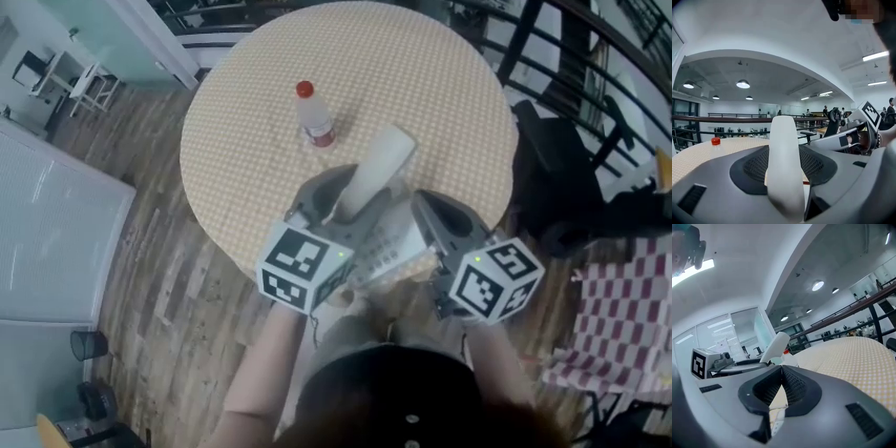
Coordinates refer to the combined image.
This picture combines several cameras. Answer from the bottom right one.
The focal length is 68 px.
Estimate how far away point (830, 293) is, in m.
4.20
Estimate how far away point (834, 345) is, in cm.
55.7
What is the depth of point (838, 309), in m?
4.46
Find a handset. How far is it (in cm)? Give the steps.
Pixel: (776, 346)
Edges: (767, 361), (785, 333)
Span in pixels = √((785 - 767)² + (361 - 333)²) = 33 px
True span ≈ 7.1 cm
Depth = focal length · true span / span in pixels = 68 · 7.1 / 33 = 14.6 cm
